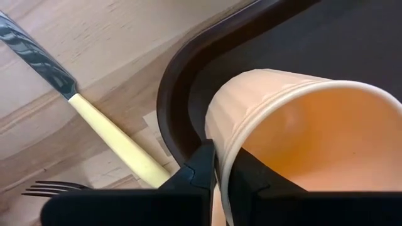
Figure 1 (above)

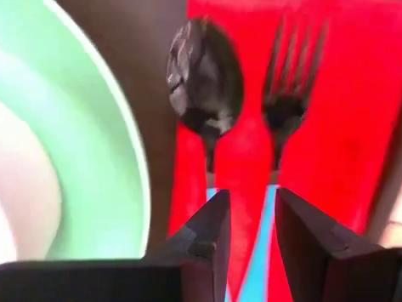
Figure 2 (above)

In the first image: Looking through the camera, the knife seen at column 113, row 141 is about 17.4 cm away.
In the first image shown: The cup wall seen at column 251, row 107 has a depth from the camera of 9.0 cm.
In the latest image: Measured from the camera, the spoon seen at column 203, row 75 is 13.8 cm away.
